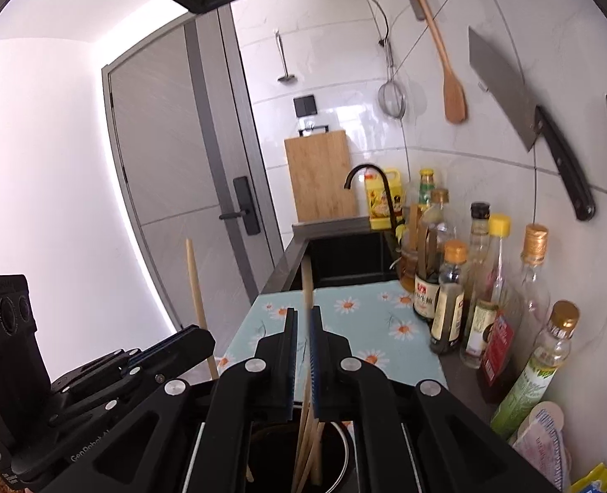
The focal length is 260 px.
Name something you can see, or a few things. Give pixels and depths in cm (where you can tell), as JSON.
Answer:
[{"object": "black sink", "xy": [346, 259], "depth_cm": 105.4}, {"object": "blurred chopstick", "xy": [307, 284]}]

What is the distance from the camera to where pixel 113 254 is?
1.197 m

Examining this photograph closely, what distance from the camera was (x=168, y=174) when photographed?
1.166 meters

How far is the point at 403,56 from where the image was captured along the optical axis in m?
0.593

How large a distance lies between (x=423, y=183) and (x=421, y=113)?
0.231 m

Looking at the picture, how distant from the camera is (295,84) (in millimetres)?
901

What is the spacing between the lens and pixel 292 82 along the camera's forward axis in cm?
89.9

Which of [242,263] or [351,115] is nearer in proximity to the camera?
[351,115]

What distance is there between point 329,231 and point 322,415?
3.339 feet

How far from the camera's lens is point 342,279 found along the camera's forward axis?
105.7cm

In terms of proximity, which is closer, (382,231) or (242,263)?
(382,231)

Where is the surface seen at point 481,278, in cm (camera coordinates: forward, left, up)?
(29.9, -25.2, -4.3)

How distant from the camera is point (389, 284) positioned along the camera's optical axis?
2.043 ft

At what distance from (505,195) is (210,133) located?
114.8 centimetres

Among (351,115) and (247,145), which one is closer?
(351,115)

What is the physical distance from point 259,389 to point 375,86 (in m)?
1.077

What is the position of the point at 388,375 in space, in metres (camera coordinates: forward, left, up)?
(0.367, -0.140, -0.211)

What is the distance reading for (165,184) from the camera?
1190 millimetres
